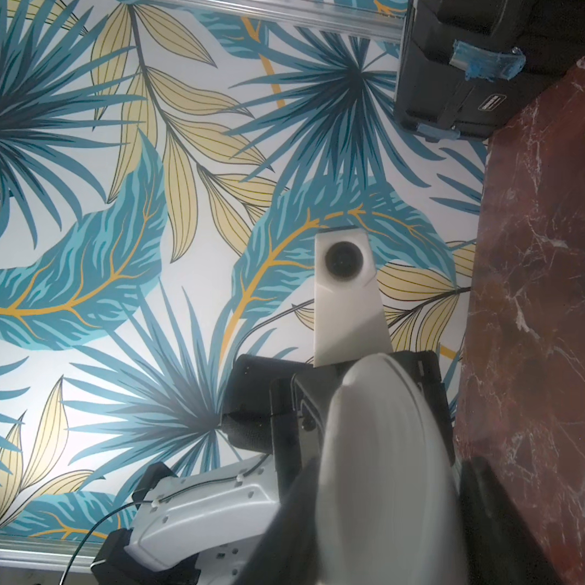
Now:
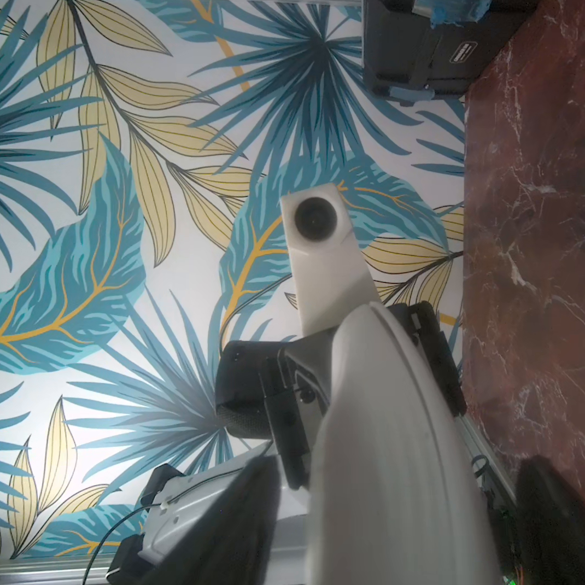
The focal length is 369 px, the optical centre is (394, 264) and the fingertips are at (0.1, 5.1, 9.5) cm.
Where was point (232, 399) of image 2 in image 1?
[238, 410]
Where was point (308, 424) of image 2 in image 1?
[306, 450]
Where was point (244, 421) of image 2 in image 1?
[247, 434]
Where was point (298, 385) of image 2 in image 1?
[301, 412]
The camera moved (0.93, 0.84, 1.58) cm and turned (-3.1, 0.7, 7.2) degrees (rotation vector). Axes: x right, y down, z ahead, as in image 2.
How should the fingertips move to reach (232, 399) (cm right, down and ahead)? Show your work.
Same point in image 1: (238, 410)
Lens distortion: small, but non-square pixels can throw off triangulation
Estimated depth: about 25.0 cm
Right of the camera: about -11.0 cm
Down from the camera: about 8.6 cm
From the fingertips = (right, down, depth) - fingertips = (-11.0, 8.6, 25.0) - (0.1, 5.1, 9.5) = (-11.1, 3.5, 15.5) cm
Is that point where the fingertips would close? no
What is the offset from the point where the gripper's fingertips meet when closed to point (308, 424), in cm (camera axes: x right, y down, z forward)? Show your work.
Same point in image 1: (306, 450)
Lens distortion: small, but non-square pixels can throw off triangulation
Estimated depth: about 18.1 cm
Right of the camera: about -4.2 cm
Down from the camera: about 7.3 cm
From the fingertips = (right, down, depth) - fingertips = (-4.2, 7.3, 18.1) - (0.1, 5.1, 9.5) = (-4.3, 2.2, 8.6) cm
Is that point where the fingertips would close? no
